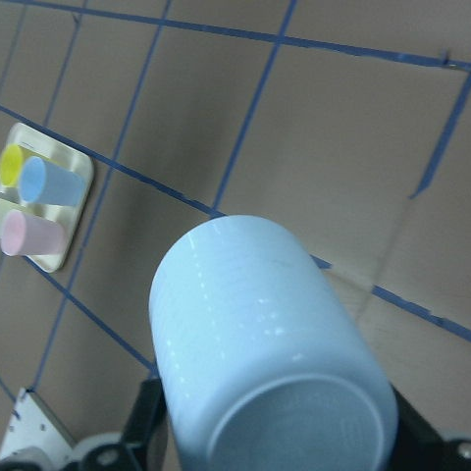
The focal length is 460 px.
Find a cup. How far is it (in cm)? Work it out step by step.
Location: (47, 183)
Edges: (21, 176), (82, 194)
Size in the image = √((82 - 21)² + (194 - 176)²) = 64 px
Physical size ≈ 10.1 cm
Distance = focal length × physical size / size in the image = 460 × 10.1 / 64 = 72.6 cm
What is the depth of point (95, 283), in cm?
74.8
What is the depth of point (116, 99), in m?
0.776
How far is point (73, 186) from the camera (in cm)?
77.0
